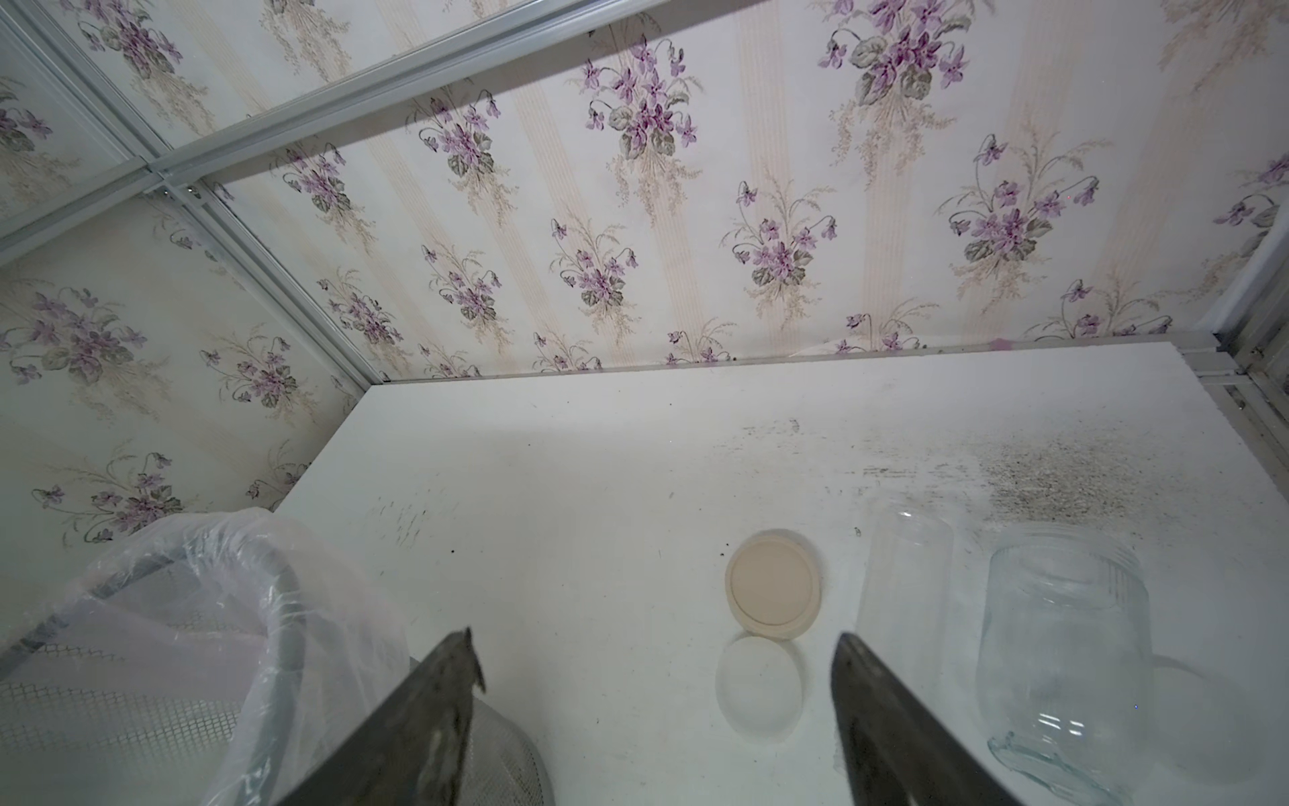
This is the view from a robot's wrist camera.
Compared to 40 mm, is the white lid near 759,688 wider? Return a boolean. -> true
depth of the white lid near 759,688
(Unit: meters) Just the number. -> 0.355
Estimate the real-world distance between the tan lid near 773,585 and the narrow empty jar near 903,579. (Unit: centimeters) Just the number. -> 10.5
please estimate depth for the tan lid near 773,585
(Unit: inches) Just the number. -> 15.6
